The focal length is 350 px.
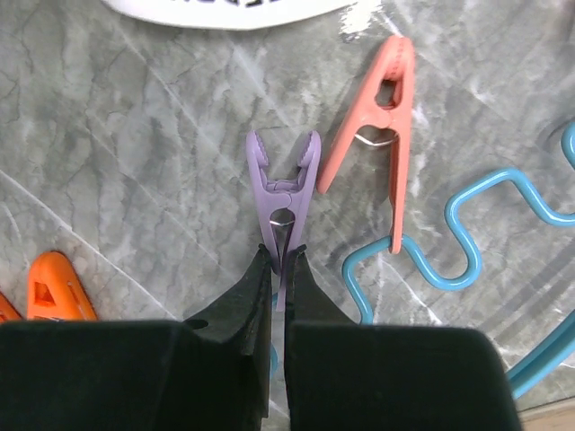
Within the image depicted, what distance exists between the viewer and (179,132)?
135 millimetres

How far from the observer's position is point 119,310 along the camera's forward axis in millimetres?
174

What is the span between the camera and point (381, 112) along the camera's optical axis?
12.0cm

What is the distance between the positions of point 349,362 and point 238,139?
116mm

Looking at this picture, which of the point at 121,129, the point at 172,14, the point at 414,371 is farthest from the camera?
the point at 121,129

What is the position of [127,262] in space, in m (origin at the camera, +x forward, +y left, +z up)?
(0.162, 0.077, -0.023)

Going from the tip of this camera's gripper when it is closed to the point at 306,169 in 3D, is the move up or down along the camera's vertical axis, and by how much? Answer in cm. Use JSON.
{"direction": "up", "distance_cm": 3.4}

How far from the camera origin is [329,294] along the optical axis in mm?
171

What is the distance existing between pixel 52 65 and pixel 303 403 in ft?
0.475

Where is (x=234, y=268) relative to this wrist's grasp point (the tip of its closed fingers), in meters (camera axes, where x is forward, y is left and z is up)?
(0.014, 0.022, -0.007)

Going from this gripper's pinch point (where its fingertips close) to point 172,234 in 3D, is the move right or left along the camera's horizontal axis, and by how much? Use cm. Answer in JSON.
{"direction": "left", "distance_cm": 4.8}

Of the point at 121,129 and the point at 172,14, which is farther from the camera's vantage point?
the point at 121,129

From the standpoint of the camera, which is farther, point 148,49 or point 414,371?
point 148,49

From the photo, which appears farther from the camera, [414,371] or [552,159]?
[552,159]

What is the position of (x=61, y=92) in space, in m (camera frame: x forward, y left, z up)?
(0.128, 0.085, 0.044)

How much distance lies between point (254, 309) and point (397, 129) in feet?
0.262

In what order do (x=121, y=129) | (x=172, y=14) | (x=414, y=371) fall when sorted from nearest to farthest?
(x=414, y=371) → (x=172, y=14) → (x=121, y=129)

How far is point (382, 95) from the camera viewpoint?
128 millimetres

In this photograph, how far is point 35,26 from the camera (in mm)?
118

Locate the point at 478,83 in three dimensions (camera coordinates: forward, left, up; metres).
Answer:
(0.128, -0.067, 0.047)

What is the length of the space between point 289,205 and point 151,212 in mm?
64

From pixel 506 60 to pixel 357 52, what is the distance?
0.176ft

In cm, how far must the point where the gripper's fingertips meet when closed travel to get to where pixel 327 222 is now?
2.5

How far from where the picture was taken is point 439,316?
178 mm

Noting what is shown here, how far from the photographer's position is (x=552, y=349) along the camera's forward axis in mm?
162

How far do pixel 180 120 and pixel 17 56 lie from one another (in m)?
0.058

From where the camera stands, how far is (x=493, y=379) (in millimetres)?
31
